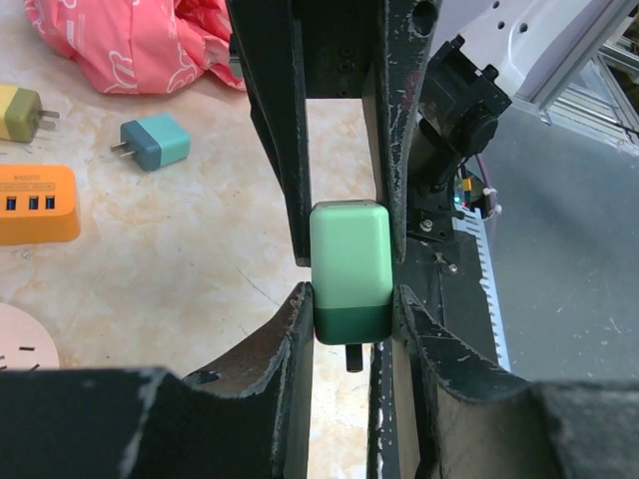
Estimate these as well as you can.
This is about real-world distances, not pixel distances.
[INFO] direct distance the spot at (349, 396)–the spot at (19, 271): 25 centimeters
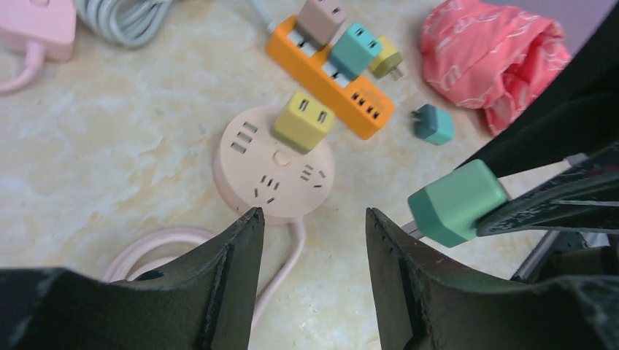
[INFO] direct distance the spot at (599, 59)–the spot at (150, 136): 29 centimeters
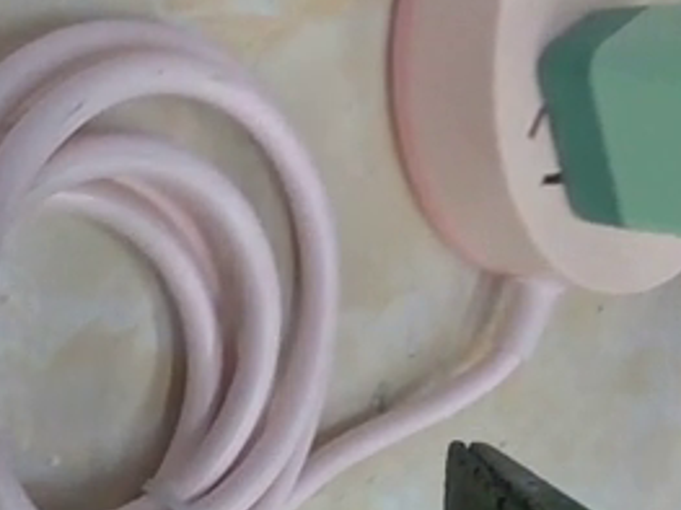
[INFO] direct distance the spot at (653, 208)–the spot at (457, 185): 4 centimeters
